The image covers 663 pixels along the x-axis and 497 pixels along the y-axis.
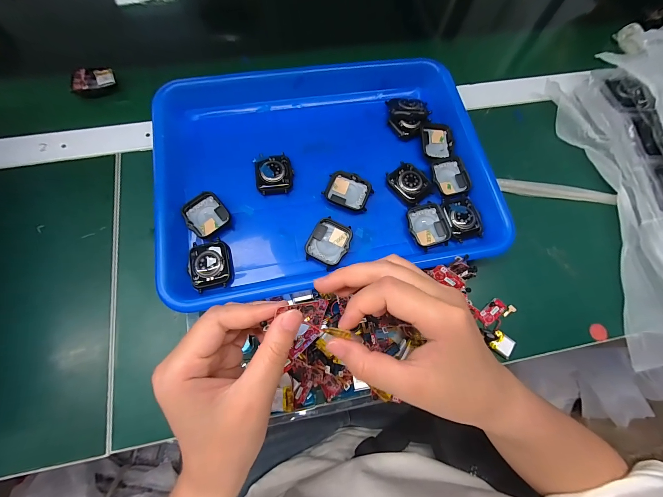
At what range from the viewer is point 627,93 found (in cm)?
33.5

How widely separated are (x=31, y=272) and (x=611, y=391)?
934mm

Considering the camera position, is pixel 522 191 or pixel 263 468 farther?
pixel 263 468

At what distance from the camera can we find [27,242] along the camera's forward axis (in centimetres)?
31.7

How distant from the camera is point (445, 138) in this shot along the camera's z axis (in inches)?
12.77

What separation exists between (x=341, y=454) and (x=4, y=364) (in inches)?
14.65

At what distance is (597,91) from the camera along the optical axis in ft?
1.160

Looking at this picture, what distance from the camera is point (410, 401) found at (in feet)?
0.555

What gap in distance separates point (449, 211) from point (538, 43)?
103.2 cm

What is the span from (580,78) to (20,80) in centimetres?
182.1

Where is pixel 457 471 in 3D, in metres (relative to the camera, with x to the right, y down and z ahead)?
(0.138, 0.245, 0.316)

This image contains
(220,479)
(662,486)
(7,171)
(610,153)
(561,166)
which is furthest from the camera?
(561,166)

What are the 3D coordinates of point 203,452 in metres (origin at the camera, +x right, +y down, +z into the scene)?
(-0.069, 0.111, 0.155)

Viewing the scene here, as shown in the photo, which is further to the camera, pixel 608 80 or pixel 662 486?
pixel 608 80

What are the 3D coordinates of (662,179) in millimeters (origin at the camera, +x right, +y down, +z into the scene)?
(350, -73, 304)

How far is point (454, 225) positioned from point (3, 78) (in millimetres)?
1706

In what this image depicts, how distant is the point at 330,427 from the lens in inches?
15.30

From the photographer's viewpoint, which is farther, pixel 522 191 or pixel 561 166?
pixel 561 166

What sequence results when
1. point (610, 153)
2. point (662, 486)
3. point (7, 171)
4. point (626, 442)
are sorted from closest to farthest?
point (662, 486) → point (7, 171) → point (610, 153) → point (626, 442)

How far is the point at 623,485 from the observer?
22.4 cm

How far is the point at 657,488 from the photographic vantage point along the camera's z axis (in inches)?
8.57

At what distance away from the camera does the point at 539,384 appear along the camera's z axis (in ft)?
2.066

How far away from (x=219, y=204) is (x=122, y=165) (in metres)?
0.138
